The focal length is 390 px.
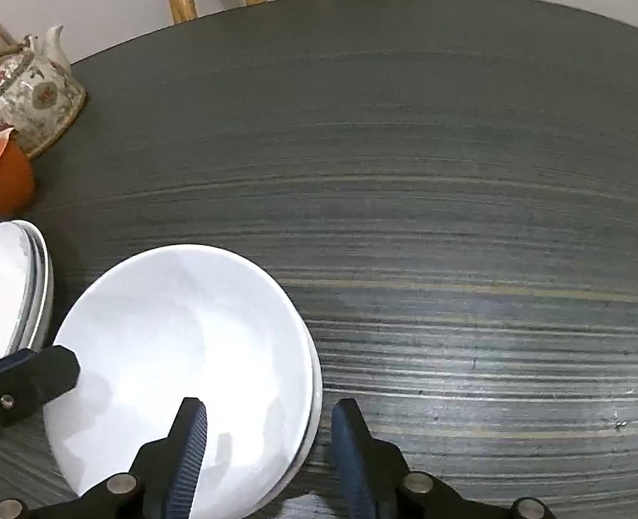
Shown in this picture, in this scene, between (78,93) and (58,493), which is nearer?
(58,493)

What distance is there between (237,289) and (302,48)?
29.7cm

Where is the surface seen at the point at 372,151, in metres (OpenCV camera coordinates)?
(0.038, -0.075, 0.264)

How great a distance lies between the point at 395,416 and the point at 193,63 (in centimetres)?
38.7

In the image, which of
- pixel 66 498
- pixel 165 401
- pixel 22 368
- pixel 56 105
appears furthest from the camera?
pixel 56 105

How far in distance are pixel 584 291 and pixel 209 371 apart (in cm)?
20.8

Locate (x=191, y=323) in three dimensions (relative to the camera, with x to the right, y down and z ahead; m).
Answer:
(-0.050, 0.025, 0.146)

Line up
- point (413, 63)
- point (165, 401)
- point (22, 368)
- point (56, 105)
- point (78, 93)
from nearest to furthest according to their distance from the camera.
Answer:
point (22, 368) → point (165, 401) → point (413, 63) → point (56, 105) → point (78, 93)

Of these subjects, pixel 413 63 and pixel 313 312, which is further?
pixel 413 63

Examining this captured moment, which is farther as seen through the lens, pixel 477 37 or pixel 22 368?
pixel 477 37

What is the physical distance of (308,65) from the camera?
327mm

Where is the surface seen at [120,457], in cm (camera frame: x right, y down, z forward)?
(-7.6, 7.6, 12.3)

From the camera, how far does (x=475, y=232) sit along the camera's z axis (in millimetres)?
222

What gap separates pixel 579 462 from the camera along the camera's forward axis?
0.495ft

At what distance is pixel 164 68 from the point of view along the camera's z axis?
384 millimetres

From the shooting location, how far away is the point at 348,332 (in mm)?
207

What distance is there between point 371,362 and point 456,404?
0.163ft

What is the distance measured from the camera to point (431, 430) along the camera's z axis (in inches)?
6.90

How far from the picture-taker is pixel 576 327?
0.18 m

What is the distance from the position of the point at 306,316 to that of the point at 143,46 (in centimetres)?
44.8

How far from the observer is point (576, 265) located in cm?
20.1

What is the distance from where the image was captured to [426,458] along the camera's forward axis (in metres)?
0.17

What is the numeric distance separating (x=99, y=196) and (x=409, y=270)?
0.855 ft
